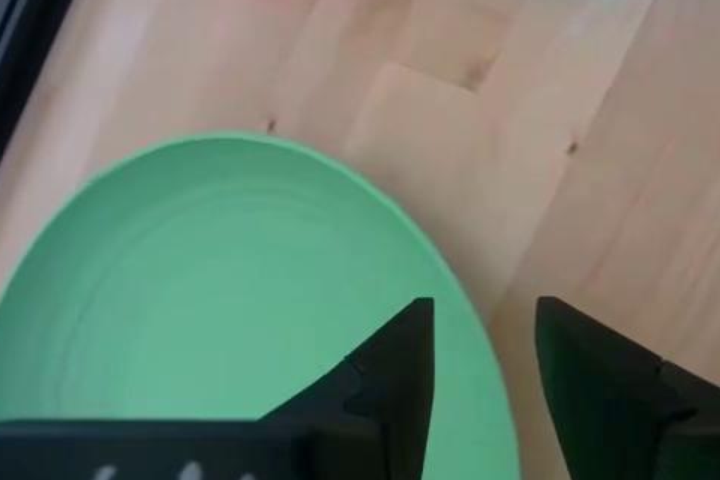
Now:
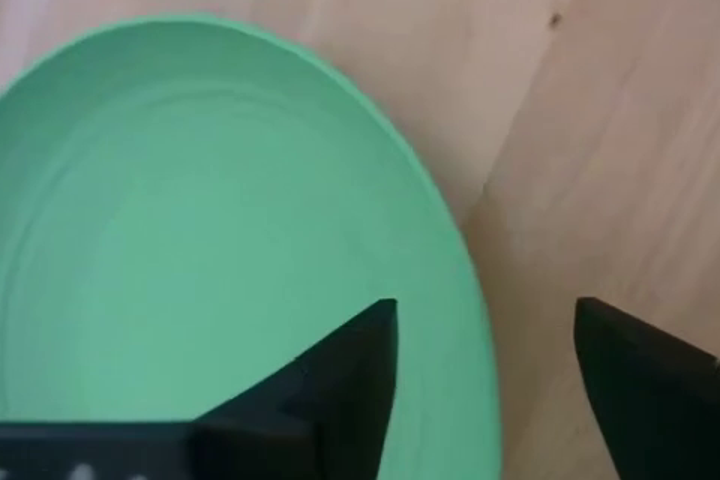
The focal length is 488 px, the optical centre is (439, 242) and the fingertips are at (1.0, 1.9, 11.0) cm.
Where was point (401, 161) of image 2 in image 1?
[423, 255]
